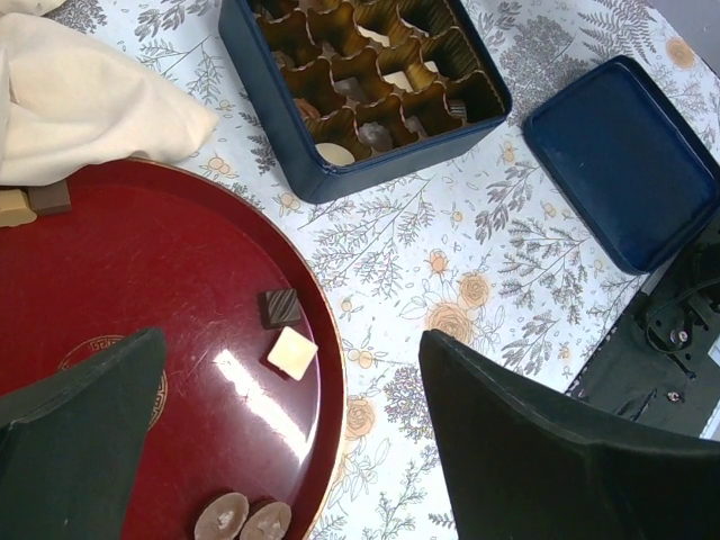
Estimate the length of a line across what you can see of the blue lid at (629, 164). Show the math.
Real size ≈ 19.3 cm
Edges: (571, 85), (687, 242)
Size in the image = √((687 − 571)² + (242 − 85)²) = 195 px
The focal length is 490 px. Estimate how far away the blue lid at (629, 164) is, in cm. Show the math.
Depth = focal length × real size ÷ size in the image = 490 × 19.3 ÷ 195 = 48.5 cm
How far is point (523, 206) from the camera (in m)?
0.434
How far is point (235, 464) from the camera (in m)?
0.313
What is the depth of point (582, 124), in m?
0.475
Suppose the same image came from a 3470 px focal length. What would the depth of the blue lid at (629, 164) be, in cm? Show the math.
Depth = focal length × real size ÷ size in the image = 3470 × 19.3 ÷ 195 = 343.4 cm
